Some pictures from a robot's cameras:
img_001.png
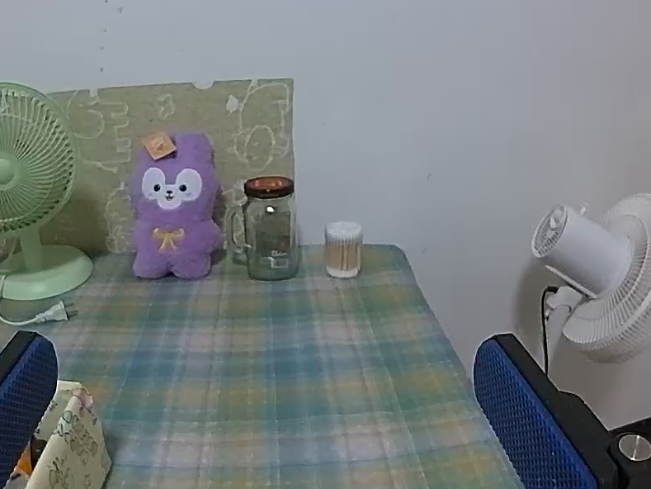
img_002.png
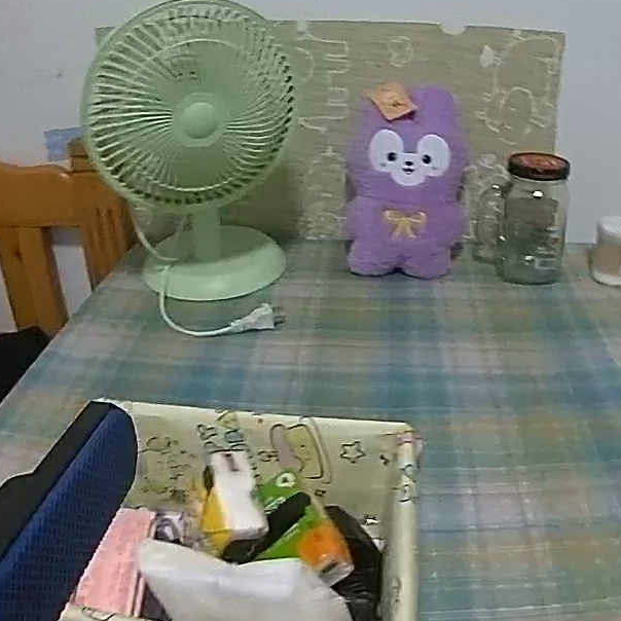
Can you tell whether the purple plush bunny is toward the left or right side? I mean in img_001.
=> Left.
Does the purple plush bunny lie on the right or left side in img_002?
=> Right.
